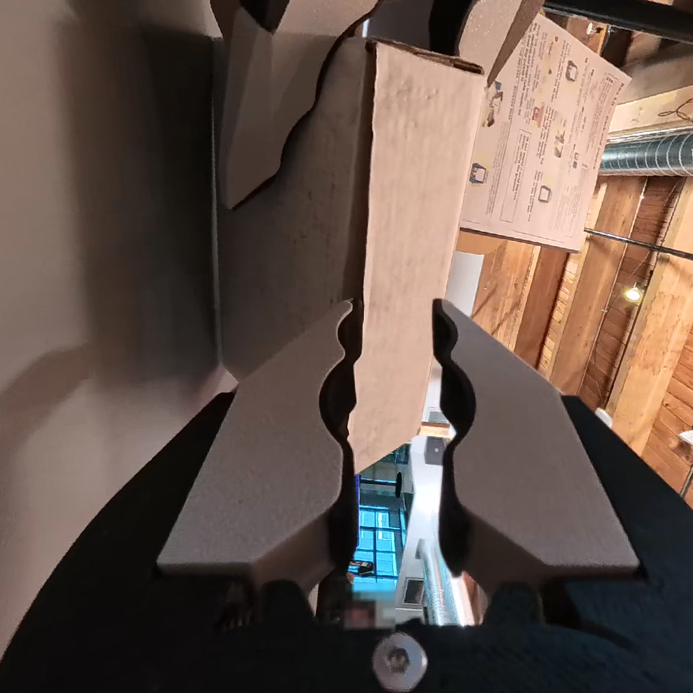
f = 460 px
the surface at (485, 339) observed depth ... 10.7 centimeters
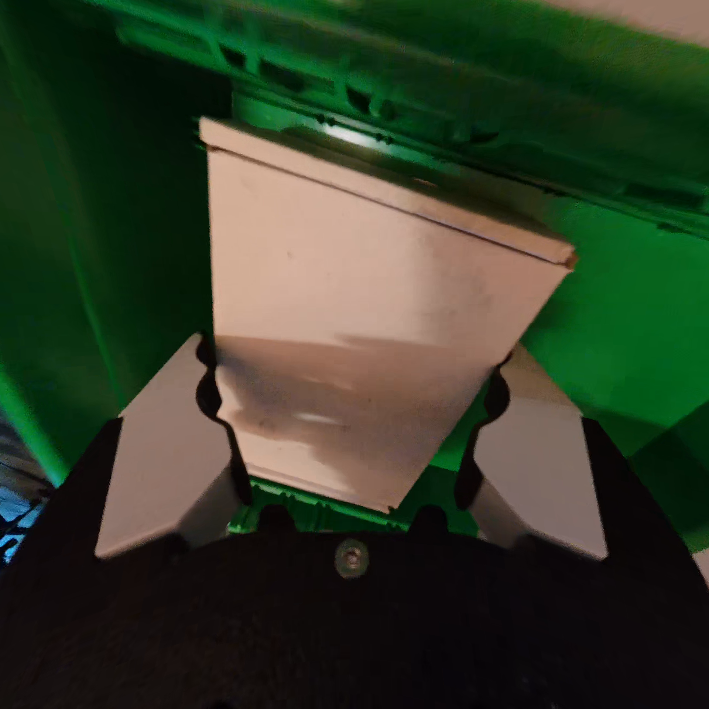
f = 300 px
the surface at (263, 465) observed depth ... 16.3 centimeters
